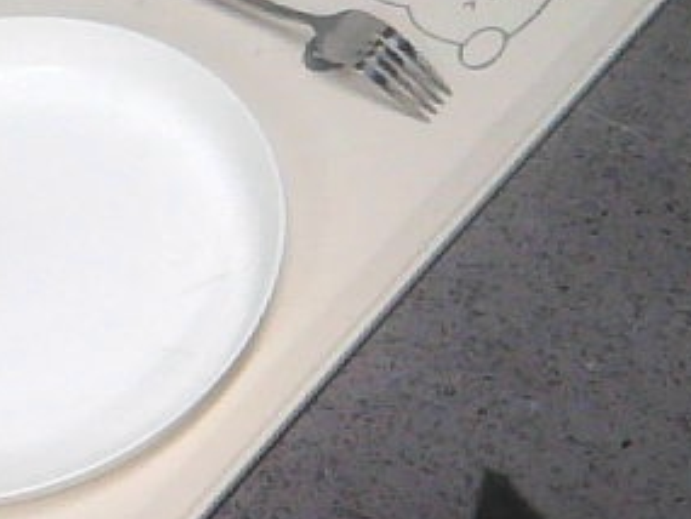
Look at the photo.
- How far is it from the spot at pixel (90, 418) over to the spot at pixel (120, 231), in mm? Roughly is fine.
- 68 millimetres.
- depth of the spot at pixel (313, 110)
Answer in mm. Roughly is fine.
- 412 millimetres.
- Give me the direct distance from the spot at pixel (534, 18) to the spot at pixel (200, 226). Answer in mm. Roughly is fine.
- 148 millimetres.
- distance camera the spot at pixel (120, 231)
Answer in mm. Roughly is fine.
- 376 millimetres.
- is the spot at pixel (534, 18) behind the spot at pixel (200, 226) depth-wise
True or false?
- True.
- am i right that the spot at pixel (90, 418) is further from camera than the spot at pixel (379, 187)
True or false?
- False.
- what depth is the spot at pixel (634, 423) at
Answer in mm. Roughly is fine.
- 343 millimetres.
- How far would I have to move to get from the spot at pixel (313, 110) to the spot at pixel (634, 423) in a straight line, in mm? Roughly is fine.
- 150 millimetres.
